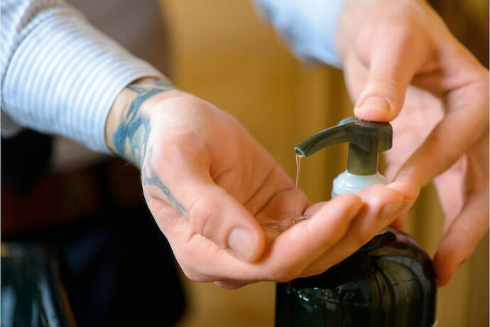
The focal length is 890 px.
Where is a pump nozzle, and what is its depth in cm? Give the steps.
Location: (357, 141)
Edges: (300, 143), (390, 143)
Size in the image = 390 - 300 = 90 px
Actual size ≈ 4.4 cm
Distance from the camera = focal length * actual size / size in the image = 890 * 4.4 / 90 = 43.5 cm
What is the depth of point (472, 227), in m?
0.50
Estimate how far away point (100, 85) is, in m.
0.53
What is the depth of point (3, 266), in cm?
56.5
